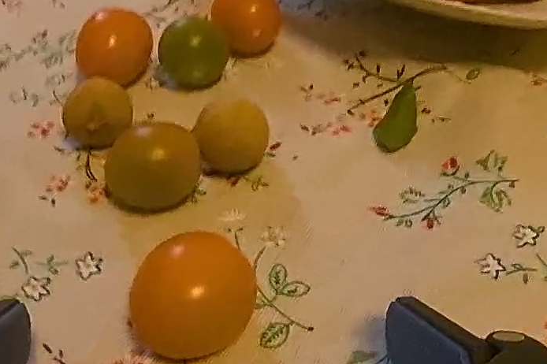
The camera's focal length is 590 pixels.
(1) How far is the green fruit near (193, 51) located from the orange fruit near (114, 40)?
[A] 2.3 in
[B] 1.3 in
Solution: B
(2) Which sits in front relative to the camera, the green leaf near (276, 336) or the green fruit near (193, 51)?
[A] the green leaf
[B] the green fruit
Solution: A
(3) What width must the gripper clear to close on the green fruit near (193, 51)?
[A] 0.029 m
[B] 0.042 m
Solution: A
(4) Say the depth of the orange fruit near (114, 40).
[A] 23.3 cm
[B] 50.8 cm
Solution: A
